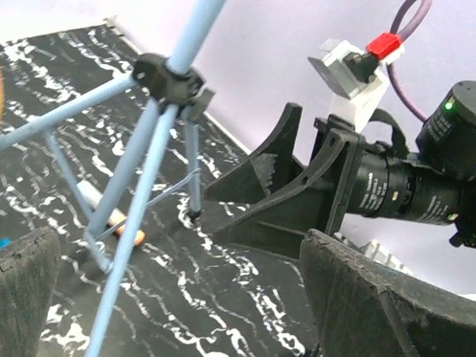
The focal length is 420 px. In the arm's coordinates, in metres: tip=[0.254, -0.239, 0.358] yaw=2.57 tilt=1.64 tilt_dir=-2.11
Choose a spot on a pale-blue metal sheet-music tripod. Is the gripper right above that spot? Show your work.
Pale-blue metal sheet-music tripod: pixel (168, 77)
Going straight down, the gripper lands: below the picture
Error right in the picture ≈ 0.015 m
Error up in the picture ≈ 0.199 m
Picture right, in the arm's axes = (cos(yaw), sin(yaw)) = (cos(2.57), sin(2.57)) = (-0.841, 0.541)
Picture up, in the arm's axes = (-sin(yaw), cos(yaw)) = (-0.541, -0.841)
Move = error right · picture right + error up · picture up = 0.015 · (-0.841, 0.541) + 0.199 · (-0.541, -0.841) = (-0.120, -0.159) m
New position = tip + move = (0.254, -0.239) + (-0.120, -0.159) = (0.134, -0.398) m
Length of the move = √((-0.120)² + (-0.159)²) = 0.199 m
Lined up (within 0.02 m)? 0.199 ≥ 0.02, so no
